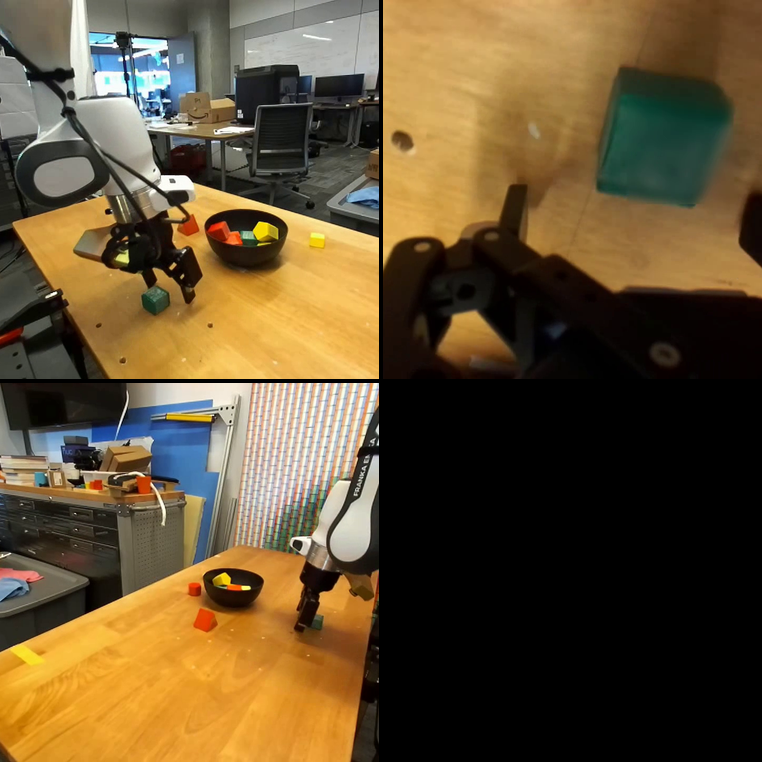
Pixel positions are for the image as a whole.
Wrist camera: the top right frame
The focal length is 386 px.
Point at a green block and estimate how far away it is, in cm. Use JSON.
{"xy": [663, 143], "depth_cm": 11.3}
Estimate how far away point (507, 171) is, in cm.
15.4
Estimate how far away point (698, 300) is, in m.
0.091
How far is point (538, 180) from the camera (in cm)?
15.5
